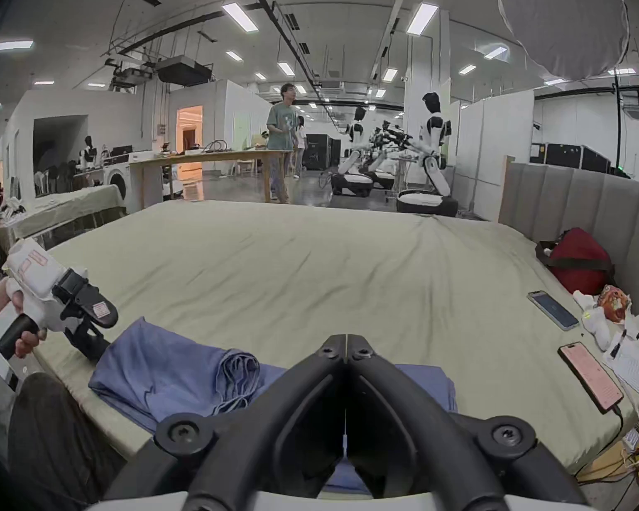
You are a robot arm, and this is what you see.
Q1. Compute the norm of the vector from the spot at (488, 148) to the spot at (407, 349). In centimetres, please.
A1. 331.1 cm

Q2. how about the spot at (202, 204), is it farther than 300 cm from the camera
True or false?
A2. False

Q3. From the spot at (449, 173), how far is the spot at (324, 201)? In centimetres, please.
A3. 225.8 cm

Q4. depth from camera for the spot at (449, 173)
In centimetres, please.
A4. 351.8 cm

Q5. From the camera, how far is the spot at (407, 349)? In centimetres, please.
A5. 31.4 cm

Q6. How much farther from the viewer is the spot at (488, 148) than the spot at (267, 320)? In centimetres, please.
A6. 197.4 cm

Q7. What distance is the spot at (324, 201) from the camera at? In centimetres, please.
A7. 358.3 cm

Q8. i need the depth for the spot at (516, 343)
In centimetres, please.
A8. 28.6 cm

